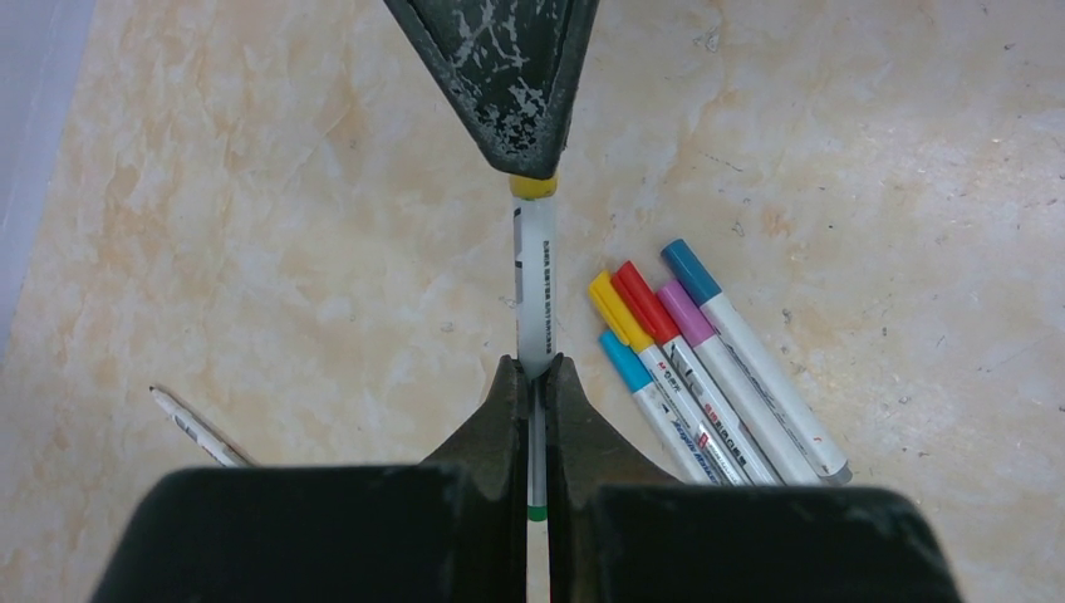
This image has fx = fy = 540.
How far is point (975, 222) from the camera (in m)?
0.210
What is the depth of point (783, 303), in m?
0.234
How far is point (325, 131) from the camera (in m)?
0.320
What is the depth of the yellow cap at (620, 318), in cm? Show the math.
Physical size ≈ 3.9 cm
Edge pixels: (595, 279), (642, 350)
Apparent size = √((642 − 595)² + (350 − 279)²) = 85 px
Distance from the camera = focal length × physical size ÷ apparent size = 540 × 3.9 ÷ 85 = 24.8 cm
